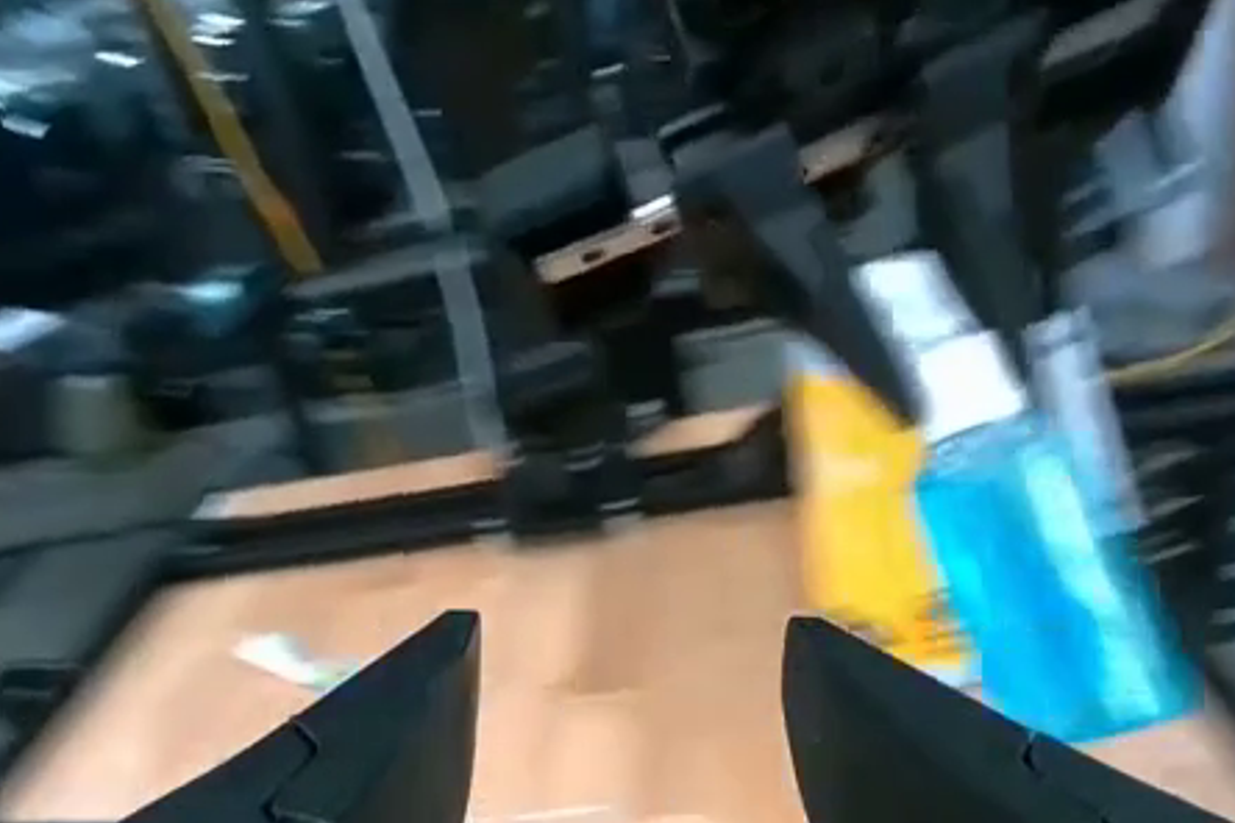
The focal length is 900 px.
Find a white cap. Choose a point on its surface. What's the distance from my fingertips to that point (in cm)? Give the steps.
Where the fingertips would meet: at (628, 653), depth ≈ 11.0 cm
White cap: at (972, 393), depth ≈ 19.9 cm
Ahead = object depth - fingertip depth = 19.9 - 11.0 = 8.9 cm
Right of the fingertips ≈ 8.4 cm
Down from the fingertips ≈ -4.2 cm
Straight-line distance = sqrt(ahead^2 + right^2 + down^2) = sqrt(8.9^2 + 8.4^2 + (-4.2)^2) = 12.9 cm
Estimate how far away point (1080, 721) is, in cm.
18.1
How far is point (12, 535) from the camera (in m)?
3.403
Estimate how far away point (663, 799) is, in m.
0.474
